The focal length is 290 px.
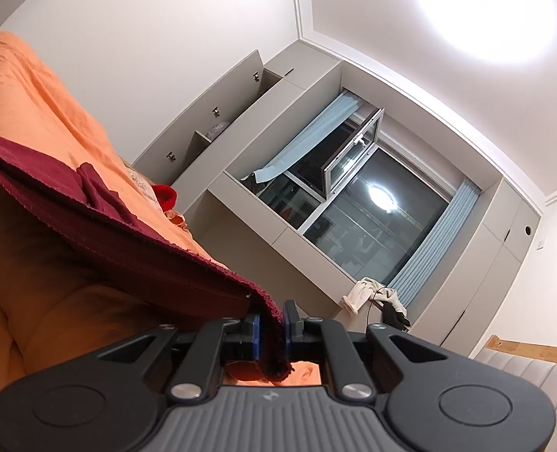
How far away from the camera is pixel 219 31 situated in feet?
6.34

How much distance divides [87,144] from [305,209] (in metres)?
2.44

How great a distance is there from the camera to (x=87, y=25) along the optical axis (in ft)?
3.71

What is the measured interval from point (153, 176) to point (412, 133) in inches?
101.41

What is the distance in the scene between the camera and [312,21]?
2.54 m

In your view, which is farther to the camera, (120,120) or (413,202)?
(413,202)

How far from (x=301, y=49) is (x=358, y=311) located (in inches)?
99.97

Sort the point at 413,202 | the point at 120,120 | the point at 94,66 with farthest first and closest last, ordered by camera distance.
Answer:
the point at 413,202 > the point at 120,120 > the point at 94,66

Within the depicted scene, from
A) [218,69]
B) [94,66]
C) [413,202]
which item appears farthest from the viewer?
[413,202]

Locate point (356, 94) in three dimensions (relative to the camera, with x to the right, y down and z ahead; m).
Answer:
(0.846, -1.425, 2.845)

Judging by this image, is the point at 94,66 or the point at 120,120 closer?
the point at 94,66

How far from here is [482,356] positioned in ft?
4.08

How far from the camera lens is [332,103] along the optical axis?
2907 millimetres

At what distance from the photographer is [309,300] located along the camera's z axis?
2450 mm

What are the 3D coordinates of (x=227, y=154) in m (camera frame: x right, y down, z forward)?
(-0.423, -0.595, 2.344)

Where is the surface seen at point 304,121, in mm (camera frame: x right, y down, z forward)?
(266, -1061, 2798)

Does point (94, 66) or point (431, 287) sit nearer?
point (94, 66)

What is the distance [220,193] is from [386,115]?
6.275ft

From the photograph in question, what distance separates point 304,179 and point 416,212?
1283 millimetres

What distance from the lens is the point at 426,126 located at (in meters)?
2.44

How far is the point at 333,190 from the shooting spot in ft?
9.41

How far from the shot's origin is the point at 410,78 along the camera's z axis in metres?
2.35

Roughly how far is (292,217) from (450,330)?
6.063 ft
